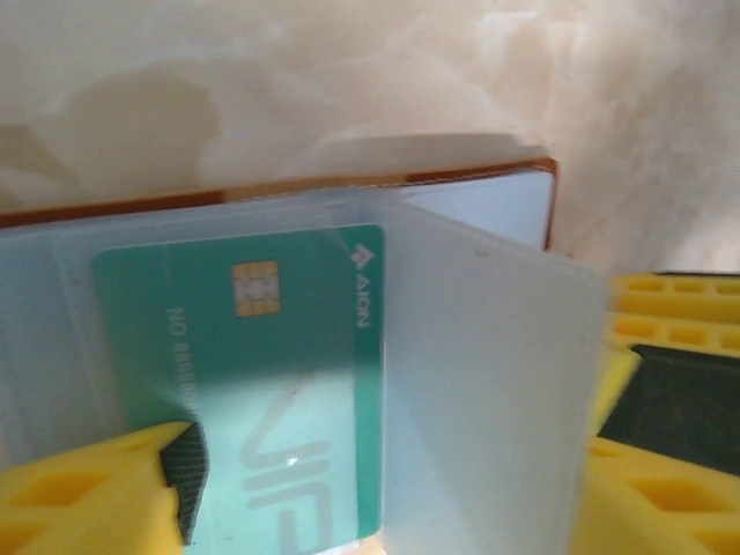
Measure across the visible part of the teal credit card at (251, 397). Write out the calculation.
Real span: about 5.4 cm
Opposite edges: (124, 409), (381, 385)
Span in the image = sqrt((381 - 124)^2 + (409 - 385)^2) = 258 px
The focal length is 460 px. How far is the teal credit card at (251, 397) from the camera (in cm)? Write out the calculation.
Distance = focal length * real span / span in the image = 460 * 5.4 / 258 = 9.6 cm
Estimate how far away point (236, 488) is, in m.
0.100
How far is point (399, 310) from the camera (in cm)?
9.6
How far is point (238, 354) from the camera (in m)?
0.090
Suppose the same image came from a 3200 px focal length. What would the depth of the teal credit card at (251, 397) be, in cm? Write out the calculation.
Distance = focal length * real span / span in the image = 3200 * 5.4 / 258 = 67.0 cm
